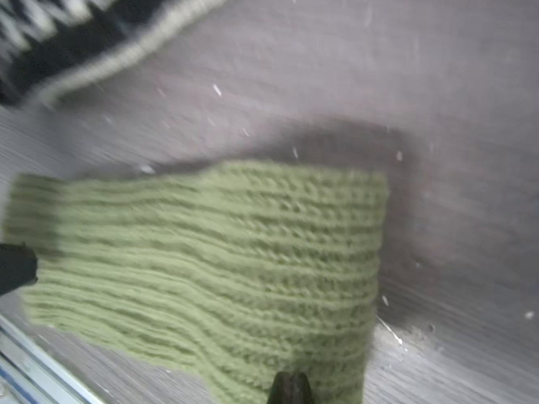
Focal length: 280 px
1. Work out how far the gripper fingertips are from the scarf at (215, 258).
about 5.5 centimetres
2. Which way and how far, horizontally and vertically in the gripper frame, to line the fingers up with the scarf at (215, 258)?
3.5 centimetres to the left, 2.8 centimetres up
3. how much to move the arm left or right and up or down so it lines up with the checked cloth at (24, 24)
13.3 centimetres to the left, 11.1 centimetres up
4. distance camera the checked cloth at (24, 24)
about 13.1 centimetres
